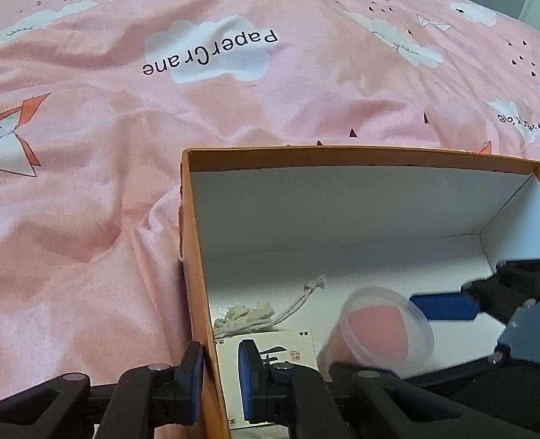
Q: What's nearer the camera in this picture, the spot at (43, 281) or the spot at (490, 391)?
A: the spot at (490, 391)
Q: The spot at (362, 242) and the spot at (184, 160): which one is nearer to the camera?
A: the spot at (184, 160)
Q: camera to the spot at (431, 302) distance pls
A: 227 millimeters
